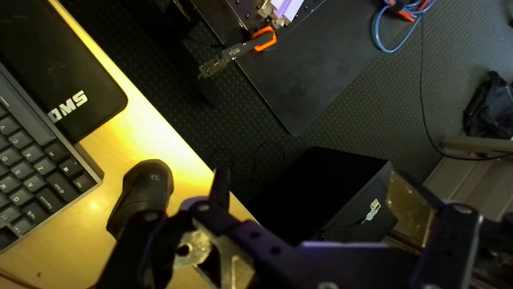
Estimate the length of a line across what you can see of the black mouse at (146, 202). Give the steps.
Physical size ≈ 6.0 cm
Endpoints: (121, 193), (165, 209)
Size in pixels = √((165 − 121)² + (209 − 193)²) = 47 px
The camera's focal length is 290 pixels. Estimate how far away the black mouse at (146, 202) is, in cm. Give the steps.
Distance = focal length × physical size ÷ size in pixels = 290 × 6.0 ÷ 47 = 37.0 cm
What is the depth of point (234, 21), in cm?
44.2
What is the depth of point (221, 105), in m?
1.239
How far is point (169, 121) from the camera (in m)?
1.165
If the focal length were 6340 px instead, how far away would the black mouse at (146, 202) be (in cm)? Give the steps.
Distance = focal length × physical size ÷ size in pixels = 6340 × 6.0 ÷ 47 = 809.4 cm
